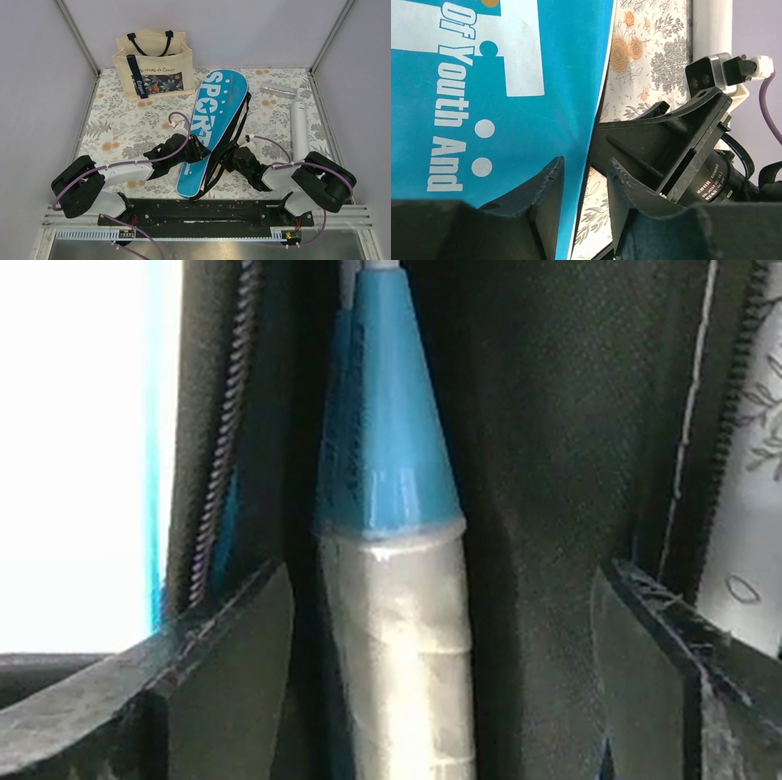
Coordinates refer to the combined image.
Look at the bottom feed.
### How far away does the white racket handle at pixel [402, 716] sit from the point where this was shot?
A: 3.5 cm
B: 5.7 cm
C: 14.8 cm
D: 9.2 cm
C

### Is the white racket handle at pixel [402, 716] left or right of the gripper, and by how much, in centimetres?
0.5 cm to the left.

